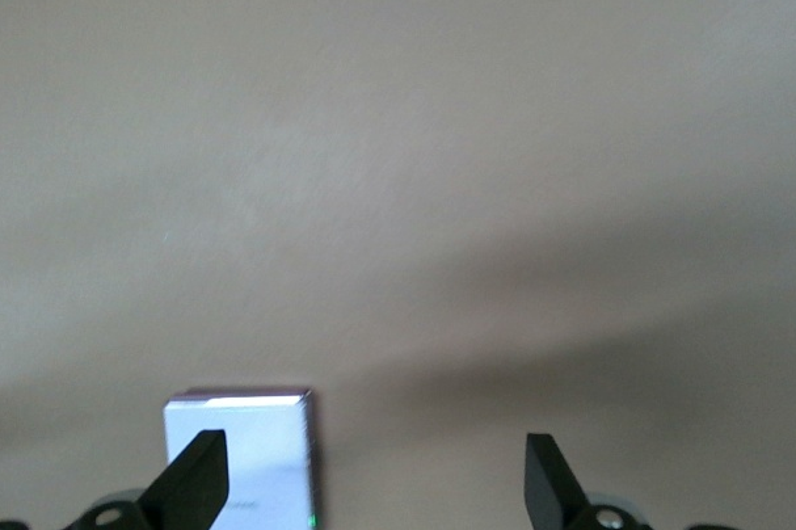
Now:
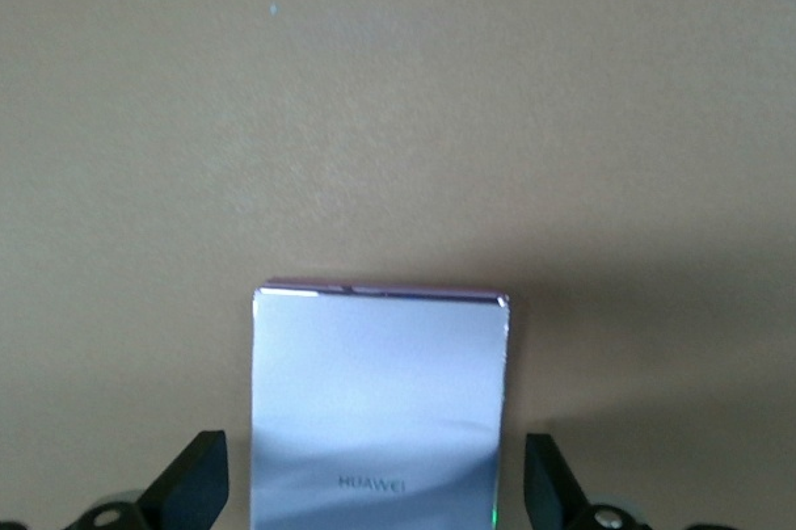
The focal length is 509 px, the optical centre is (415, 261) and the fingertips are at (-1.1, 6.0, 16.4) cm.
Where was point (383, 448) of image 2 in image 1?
[245, 484]
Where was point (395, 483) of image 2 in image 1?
[253, 503]
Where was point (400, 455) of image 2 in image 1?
[255, 488]
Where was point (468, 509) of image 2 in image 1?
[295, 515]
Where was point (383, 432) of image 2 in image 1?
[244, 476]
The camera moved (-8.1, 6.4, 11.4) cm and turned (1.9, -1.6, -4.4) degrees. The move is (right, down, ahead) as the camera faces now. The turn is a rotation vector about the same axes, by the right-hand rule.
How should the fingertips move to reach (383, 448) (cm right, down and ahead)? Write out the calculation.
Match in image 1: (245, 484)
Lens distortion: small
Corrected for the turn = (245, 484) rotated by (-1.9, 1.6, 4.4) degrees = (241, 489)
Parallax in x = 241 - 383 = -142 px
Pixels from centre = 241 - 415 = -174 px
Depth = (focal length * move right - pixels from centre * move ahead) / parallax = (509 * (-8.1) - (-174) * 11.4) / (-142) = (-4122.9 - (-1983.6)) / (-142) = -2139.3 / (-142) = 15.1 cm
Right of the camera = (x - centre x) * depth / focal length = (383 - 415) * 15.1 / 509 = -0.9 cm
Down from the camera = (y - centre y) * depth / focal length = (448 - 261) * 15.1 / 509 = 5.5 cm
From the fingertips = (right, down, depth) - fingertips = (-0.9, 5.5, 15.1) - (-1.1, 6.0, 16.4) = (0.2, -0.5, -1.3) cm
Between the fingers? yes
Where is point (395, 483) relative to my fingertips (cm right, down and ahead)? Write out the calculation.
Match in image 1: (253, 503)
Lens distortion: small
Corrected for the turn = (253, 503) rotated by (-1.9, 1.6, 4.4) degrees = (247, 509)
Parallax in x = 247 - 395 = -148 px
Pixels from centre = 247 - 415 = -168 px
Depth = (focal length * move right - pixels from centre * move ahead) / parallax = (509 * (-8.1) - (-168) * 11.4) / (-148) = (-4122.9 - (-1915.2)) / (-148) = -2207.7 / (-148) = 14.9 cm
Right of the camera = (x - centre x) * depth / focal length = (395 - 415) * 14.9 / 509 = -0.6 cm
Down from the camera = (y - centre y) * depth / focal length = (483 - 261) * 14.9 / 509 = 6.5 cm
From the fingertips = (right, down, depth) - fingertips = (-0.6, 6.5, 14.9) - (-1.1, 6.0, 16.4) = (0.5, 0.5, -1.5) cm
Between the fingers? yes
